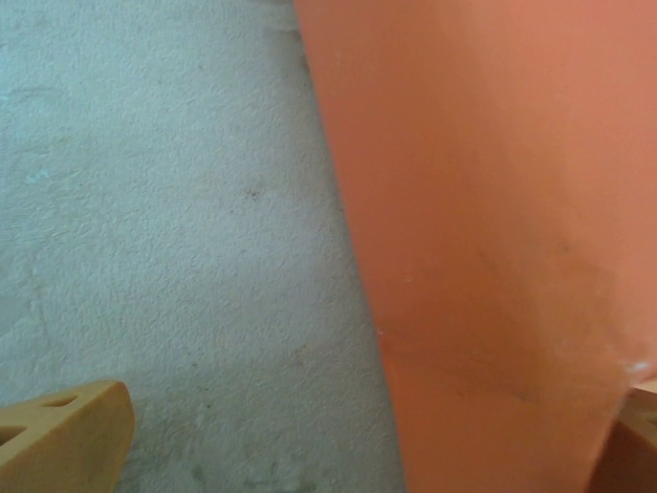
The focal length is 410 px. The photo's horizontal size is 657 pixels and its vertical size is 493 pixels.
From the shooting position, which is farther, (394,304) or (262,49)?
(262,49)

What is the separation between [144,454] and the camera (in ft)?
0.326

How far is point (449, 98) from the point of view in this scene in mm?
99

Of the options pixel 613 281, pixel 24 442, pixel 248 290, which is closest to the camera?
pixel 24 442

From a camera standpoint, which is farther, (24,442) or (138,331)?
(138,331)

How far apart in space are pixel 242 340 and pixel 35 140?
78 mm

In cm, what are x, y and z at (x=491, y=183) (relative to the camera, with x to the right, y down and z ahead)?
(3.7, -1.4, 9.3)

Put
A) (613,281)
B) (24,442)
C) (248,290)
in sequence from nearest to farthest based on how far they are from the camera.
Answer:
(24,442), (613,281), (248,290)

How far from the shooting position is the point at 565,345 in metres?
0.082

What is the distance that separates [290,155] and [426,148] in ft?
0.138

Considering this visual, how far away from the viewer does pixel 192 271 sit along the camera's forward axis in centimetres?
11.0

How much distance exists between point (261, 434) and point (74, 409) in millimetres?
45

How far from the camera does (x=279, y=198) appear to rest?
0.385 feet

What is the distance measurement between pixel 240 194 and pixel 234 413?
5.9cm

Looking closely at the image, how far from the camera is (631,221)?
9.7cm

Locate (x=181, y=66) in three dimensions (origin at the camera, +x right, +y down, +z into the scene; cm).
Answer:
(-4.4, -5.3, 12.0)

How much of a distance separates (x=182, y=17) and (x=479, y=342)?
0.406 feet

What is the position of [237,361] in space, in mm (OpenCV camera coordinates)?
(-24, 30, 107)

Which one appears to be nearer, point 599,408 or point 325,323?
point 599,408

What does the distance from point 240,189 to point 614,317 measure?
9.6 cm

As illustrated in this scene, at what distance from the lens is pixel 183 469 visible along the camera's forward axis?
0.100 meters

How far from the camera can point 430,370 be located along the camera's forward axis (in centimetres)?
9.0

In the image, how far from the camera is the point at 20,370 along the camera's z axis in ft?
0.322
